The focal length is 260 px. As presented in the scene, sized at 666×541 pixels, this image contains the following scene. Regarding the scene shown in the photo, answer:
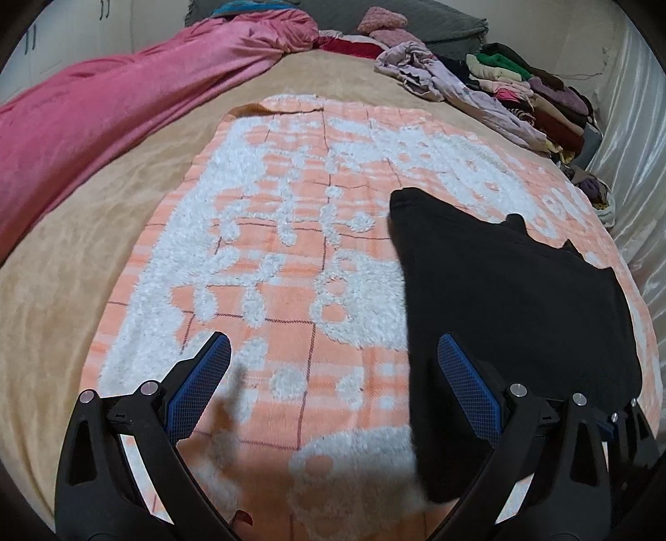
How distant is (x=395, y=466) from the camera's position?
0.339 feet

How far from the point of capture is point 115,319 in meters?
0.128

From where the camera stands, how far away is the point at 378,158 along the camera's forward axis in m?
0.294

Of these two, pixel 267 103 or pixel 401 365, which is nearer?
pixel 401 365

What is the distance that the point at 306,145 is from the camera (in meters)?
0.286

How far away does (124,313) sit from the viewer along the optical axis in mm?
132

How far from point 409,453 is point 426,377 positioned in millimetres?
46

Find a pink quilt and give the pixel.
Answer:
(125, 83)

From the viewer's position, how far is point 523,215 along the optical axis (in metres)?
0.290

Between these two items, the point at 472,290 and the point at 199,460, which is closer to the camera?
the point at 199,460

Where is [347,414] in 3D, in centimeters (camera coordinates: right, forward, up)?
(0.8, 12.1, -8.1)

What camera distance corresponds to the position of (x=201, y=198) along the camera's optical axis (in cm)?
20.5

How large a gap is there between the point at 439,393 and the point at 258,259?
144 mm

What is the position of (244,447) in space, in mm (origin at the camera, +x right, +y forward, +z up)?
(-45, 102, -95)

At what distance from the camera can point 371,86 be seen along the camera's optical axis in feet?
1.883

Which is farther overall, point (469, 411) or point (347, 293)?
point (347, 293)

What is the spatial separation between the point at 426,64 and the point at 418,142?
0.635 metres

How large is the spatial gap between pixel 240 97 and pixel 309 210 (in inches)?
15.54
